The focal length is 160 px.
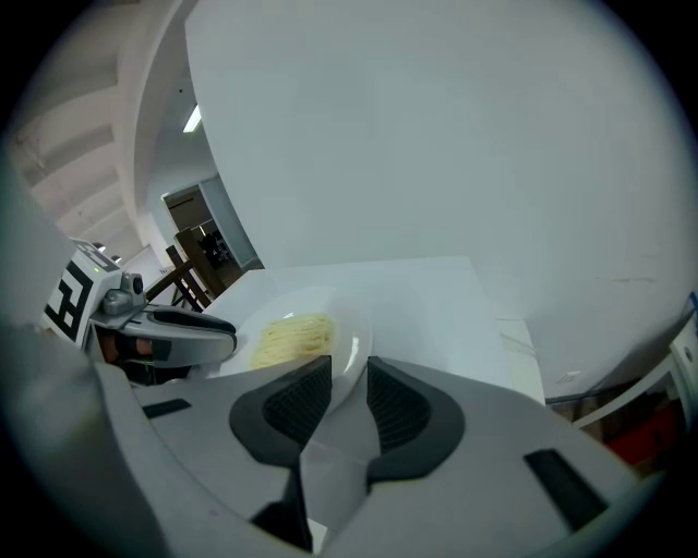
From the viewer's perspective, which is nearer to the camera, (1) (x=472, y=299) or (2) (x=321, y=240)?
(1) (x=472, y=299)

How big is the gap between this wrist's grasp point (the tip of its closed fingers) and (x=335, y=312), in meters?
0.05

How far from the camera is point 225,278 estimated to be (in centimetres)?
342.5

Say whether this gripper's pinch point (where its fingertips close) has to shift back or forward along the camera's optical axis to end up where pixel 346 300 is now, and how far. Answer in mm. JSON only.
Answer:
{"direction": "forward", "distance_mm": 53}

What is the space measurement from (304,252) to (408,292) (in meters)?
0.36

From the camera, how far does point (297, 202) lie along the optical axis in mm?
373

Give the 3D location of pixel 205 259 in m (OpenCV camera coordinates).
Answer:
(-1.337, -0.169, 1.271)

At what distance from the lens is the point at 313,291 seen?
0.18 m

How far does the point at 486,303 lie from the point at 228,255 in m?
5.09

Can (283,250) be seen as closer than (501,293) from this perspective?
No

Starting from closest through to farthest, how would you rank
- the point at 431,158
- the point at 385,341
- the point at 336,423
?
the point at 336,423, the point at 385,341, the point at 431,158

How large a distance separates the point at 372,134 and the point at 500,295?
1.378ft

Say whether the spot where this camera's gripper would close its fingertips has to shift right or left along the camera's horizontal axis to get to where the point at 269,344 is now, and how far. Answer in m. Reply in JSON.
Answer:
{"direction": "left", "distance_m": 0.066}

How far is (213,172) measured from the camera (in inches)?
103.17

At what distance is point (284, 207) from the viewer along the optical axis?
15.72 inches

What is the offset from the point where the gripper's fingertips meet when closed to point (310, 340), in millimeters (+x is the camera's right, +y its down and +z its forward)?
(-26, 3, 33)

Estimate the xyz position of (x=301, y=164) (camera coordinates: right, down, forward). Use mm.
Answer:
(-99, -246, 308)

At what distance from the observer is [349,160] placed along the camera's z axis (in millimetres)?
272

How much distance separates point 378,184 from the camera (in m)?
0.28

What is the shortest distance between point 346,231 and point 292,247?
0.634ft

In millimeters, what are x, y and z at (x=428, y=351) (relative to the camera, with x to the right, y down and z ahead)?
(64, 58, 117)

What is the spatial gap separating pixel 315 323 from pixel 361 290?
0.253 feet

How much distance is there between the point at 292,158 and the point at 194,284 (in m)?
2.78

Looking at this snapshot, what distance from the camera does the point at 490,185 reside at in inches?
7.82

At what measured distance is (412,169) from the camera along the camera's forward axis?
240 millimetres

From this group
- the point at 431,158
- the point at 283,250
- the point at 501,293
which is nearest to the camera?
the point at 431,158

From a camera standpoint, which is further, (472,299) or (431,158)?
(431,158)
